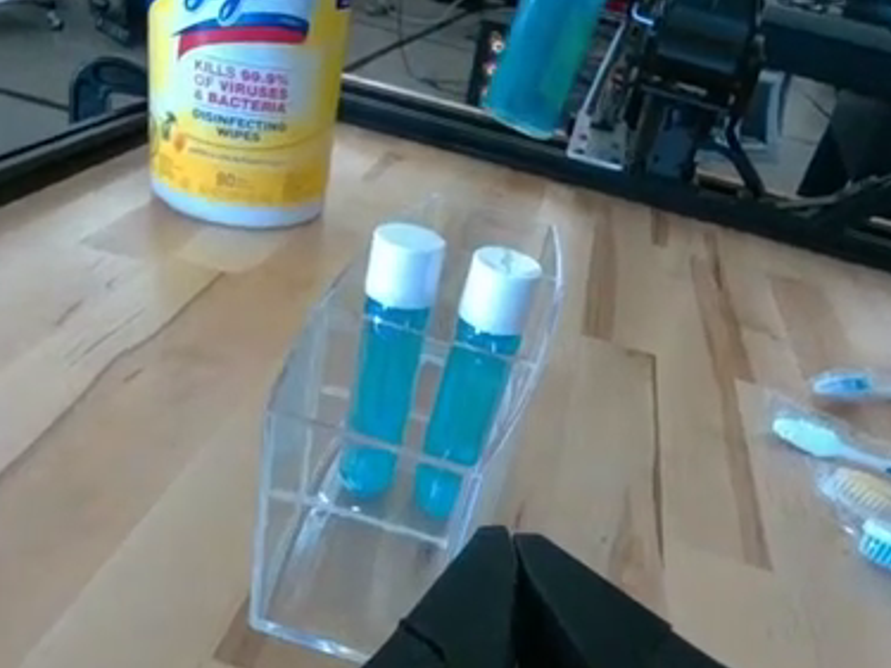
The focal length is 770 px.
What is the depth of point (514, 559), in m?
0.095
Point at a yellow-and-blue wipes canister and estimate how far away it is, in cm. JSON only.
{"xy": [241, 101], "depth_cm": 40.3}
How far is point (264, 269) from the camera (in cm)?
41.2
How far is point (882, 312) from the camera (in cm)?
55.7
